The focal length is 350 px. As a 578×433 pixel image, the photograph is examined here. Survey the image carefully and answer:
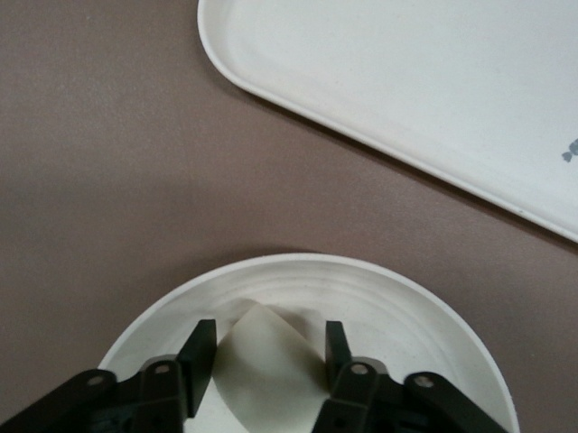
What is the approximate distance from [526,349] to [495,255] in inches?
2.03

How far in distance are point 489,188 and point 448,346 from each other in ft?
0.255

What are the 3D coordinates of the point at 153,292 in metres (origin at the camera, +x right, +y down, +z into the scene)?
(-0.068, 0.035, 0.170)

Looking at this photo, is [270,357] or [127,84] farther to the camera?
[127,84]

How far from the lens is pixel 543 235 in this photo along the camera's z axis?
0.174 meters

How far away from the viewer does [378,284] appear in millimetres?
162

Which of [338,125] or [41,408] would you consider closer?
[41,408]

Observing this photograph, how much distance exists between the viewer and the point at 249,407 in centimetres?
13.2

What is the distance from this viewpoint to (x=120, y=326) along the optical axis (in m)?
0.170

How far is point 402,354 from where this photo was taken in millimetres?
169

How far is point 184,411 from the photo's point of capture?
0.106 m

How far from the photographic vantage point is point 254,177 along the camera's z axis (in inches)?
6.63

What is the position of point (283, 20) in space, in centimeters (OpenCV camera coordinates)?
(-0.4, -9.3, 16.1)

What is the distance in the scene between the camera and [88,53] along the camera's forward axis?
0.535ft

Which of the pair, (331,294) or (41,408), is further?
(331,294)

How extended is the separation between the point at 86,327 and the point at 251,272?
0.088 meters

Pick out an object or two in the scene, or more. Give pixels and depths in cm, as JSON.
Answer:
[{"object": "pale bun", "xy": [265, 362], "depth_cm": 13.5}, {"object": "plate", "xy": [425, 307], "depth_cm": 16.0}]

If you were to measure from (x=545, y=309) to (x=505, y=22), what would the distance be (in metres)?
0.143
